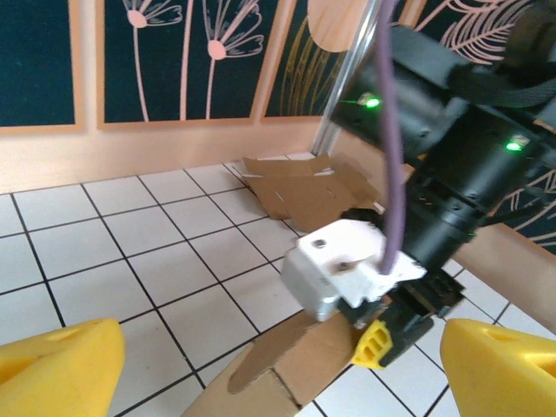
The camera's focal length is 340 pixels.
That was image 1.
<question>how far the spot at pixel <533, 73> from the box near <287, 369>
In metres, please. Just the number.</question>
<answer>0.224</answer>
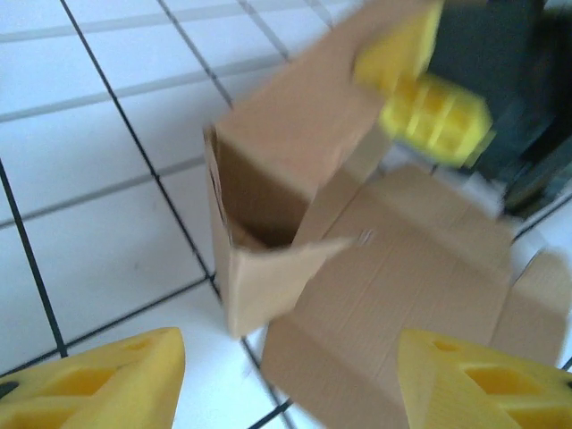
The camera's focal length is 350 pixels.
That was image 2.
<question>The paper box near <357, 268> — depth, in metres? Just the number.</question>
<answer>0.287</answer>
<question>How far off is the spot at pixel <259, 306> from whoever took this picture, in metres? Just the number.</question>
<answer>0.197</answer>
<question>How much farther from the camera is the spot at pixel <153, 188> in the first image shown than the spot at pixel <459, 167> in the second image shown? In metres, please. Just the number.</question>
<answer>0.487</answer>
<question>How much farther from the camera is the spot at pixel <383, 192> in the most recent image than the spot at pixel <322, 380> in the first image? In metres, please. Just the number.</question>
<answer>0.109</answer>
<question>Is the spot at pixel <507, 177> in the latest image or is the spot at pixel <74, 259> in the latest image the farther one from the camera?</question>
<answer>spot at pixel <74, 259> in the latest image</answer>
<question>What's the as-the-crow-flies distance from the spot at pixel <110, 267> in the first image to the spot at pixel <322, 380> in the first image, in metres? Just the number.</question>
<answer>0.364</answer>
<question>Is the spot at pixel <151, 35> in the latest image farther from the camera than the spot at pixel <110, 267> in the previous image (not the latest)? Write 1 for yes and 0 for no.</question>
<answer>0</answer>
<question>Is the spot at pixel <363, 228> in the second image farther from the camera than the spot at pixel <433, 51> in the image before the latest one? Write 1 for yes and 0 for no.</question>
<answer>1</answer>
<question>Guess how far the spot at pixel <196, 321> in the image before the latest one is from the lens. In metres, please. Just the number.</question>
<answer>0.447</answer>
